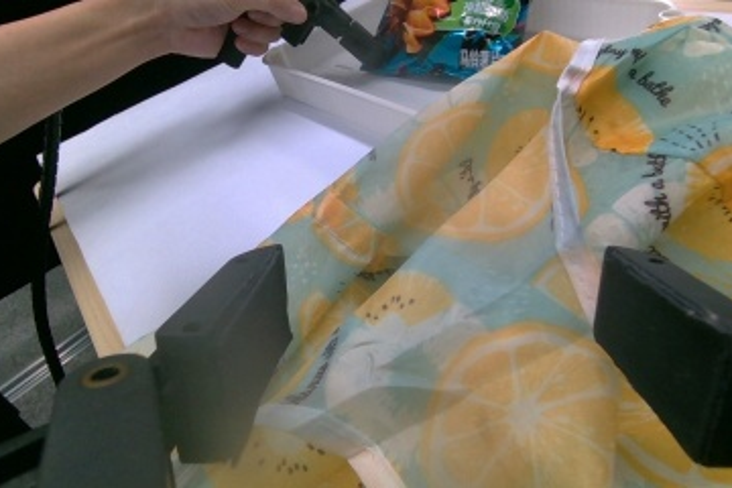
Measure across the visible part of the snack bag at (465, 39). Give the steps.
Actual span ≈ 12.3 cm
Edges: (381, 39), (521, 39)
Span in the image = 521 - 381 = 140 px
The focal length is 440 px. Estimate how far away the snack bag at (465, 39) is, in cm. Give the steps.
Depth = focal length · actual span / span in the image = 440 · 12.3 / 140 = 38.7 cm
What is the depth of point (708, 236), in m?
0.128
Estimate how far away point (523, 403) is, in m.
0.103
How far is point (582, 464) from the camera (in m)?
0.091
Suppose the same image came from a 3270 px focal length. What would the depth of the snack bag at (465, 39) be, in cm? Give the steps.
Depth = focal length · actual span / span in the image = 3270 · 12.3 / 140 = 287.3 cm
